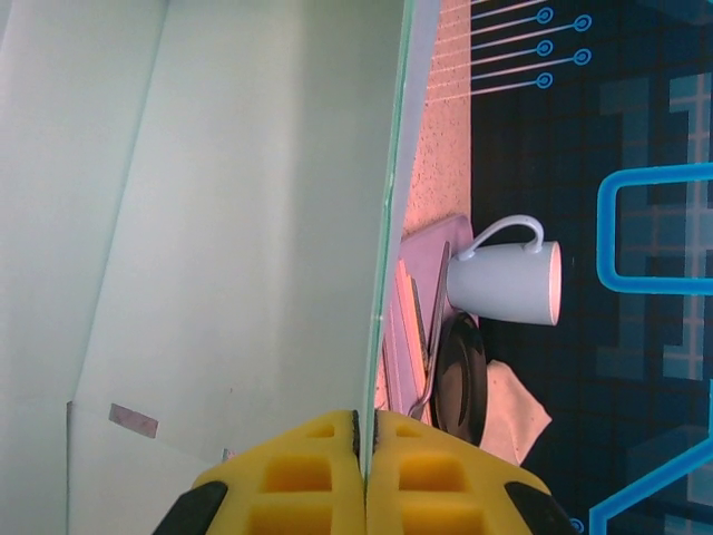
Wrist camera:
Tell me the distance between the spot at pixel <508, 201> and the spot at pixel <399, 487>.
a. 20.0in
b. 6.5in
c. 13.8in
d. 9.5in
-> a. 20.0in
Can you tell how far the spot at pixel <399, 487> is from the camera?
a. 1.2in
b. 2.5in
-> b. 2.5in
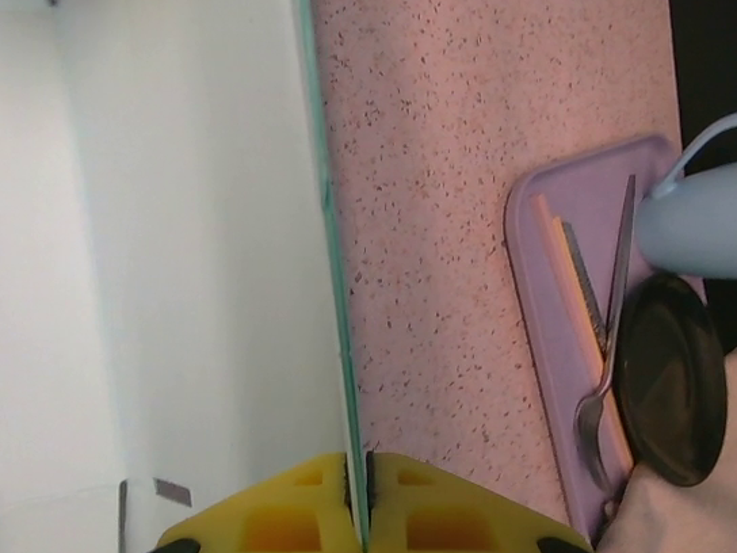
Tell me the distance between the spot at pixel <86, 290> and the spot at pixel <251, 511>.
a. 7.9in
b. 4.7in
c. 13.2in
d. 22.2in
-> b. 4.7in
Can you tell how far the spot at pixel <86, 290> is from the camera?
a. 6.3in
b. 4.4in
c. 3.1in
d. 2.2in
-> a. 6.3in
